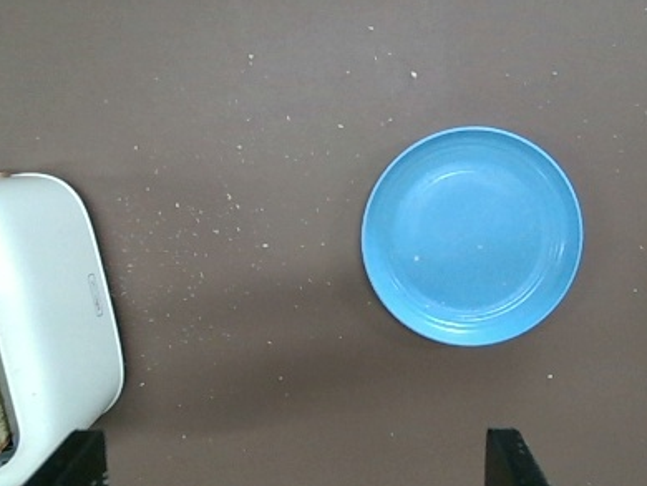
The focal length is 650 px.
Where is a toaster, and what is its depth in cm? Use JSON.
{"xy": [10, 233], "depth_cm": 44.8}
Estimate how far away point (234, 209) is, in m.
0.59
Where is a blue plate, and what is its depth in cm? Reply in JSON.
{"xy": [471, 221], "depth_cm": 58.7}
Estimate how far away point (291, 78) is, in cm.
58.2
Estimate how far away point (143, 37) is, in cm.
57.6
